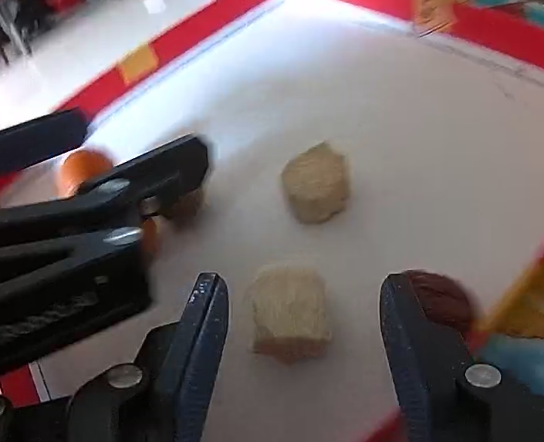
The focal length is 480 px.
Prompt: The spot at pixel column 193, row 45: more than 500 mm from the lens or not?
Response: no

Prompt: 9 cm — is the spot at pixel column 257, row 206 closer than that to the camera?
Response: no

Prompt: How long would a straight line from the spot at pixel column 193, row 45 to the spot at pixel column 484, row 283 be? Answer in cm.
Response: 24.0 cm

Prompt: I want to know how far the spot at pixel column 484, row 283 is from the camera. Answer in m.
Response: 0.142 m

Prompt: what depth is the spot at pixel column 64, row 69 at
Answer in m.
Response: 2.510 m

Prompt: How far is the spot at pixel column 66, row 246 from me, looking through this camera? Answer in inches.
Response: 4.0 in

